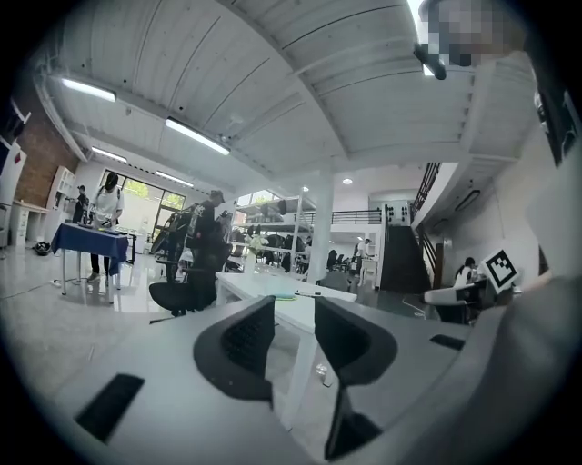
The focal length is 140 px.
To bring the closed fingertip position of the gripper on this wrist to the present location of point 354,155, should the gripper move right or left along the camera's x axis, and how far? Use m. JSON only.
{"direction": "right", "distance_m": 1.077}

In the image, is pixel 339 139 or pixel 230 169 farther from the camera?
pixel 230 169

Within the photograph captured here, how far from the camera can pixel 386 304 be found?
2.05 m

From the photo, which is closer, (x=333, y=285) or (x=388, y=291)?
(x=333, y=285)

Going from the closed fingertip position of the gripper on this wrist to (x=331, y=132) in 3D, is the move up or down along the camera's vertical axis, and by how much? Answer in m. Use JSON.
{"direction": "up", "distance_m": 1.445}

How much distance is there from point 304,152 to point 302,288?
2471mm

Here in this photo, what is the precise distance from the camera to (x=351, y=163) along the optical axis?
2.19 m

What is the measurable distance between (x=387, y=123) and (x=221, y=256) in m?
2.75

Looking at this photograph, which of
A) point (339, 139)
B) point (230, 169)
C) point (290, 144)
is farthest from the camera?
point (230, 169)

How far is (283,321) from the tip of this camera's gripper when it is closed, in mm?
445

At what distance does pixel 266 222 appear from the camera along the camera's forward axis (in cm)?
236.1

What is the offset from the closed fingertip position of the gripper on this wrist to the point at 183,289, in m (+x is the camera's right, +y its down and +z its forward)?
(-1.039, 0.494, 0.916)

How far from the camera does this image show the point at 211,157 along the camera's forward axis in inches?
108.45

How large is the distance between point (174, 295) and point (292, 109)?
2.54 m

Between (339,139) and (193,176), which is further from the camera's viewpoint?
(193,176)

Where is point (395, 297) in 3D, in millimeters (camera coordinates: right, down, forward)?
(2269, 1484, 2468)

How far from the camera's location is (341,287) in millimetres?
1907

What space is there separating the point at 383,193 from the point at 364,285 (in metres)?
5.03

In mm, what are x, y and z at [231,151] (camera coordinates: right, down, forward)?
(-1249, -1622, 2406)

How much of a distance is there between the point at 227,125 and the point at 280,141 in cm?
95.1

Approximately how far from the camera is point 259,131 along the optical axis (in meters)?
2.00

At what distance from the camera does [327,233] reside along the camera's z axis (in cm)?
229.2

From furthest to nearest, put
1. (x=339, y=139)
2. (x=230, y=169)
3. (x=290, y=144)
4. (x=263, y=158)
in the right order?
(x=230, y=169), (x=263, y=158), (x=290, y=144), (x=339, y=139)

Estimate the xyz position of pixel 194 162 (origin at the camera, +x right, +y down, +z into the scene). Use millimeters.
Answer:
(-2585, -1808, 2898)

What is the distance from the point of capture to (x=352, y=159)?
2.17 metres

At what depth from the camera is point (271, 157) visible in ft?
8.87

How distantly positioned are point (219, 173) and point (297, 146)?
247.6 centimetres
